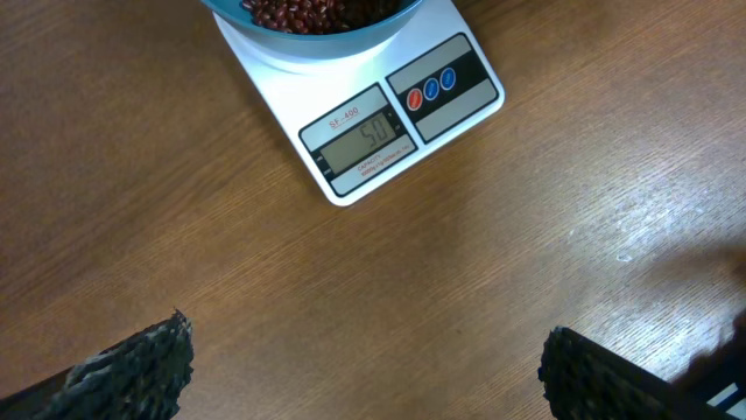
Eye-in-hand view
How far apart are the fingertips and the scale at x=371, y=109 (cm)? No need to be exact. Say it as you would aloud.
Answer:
Twenty centimetres.
